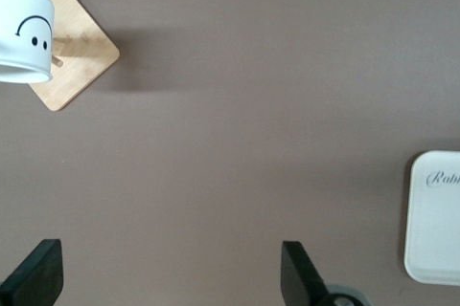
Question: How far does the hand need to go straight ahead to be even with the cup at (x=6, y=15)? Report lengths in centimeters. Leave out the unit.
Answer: 20.4

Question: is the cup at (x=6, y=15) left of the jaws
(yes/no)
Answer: yes

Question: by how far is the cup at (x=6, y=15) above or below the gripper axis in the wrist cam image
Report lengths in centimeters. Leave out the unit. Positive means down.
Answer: -14.6

